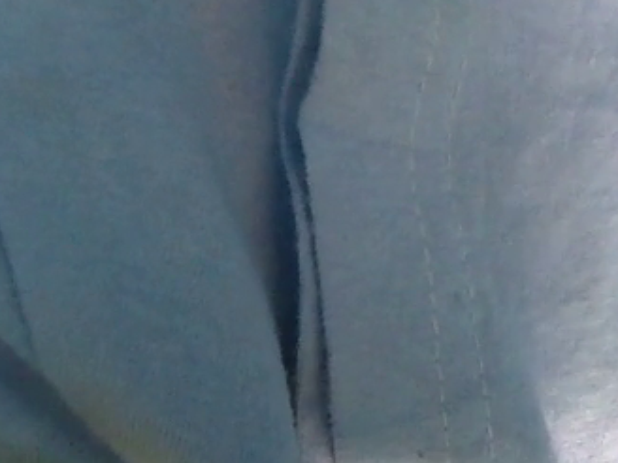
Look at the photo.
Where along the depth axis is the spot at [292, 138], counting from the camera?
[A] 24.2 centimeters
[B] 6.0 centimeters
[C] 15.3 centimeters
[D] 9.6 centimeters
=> D
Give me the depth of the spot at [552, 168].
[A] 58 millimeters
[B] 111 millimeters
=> B
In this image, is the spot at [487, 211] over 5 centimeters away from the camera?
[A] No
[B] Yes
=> B
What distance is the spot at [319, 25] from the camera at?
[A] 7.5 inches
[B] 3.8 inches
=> B
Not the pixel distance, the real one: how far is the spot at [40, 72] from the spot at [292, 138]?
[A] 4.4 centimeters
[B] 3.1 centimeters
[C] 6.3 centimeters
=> B
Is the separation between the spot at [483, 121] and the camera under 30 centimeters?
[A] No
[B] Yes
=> B
